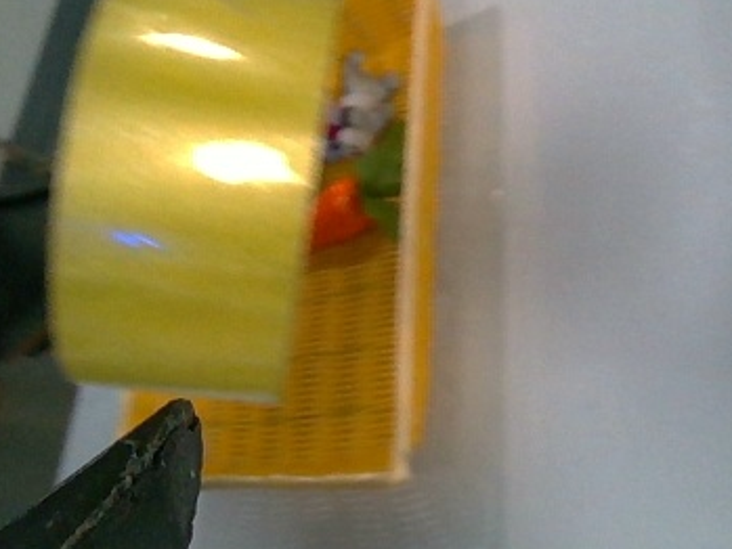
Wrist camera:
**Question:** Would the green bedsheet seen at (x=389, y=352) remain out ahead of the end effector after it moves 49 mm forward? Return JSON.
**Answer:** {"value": null}

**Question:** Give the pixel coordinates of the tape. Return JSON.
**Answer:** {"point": [187, 210]}

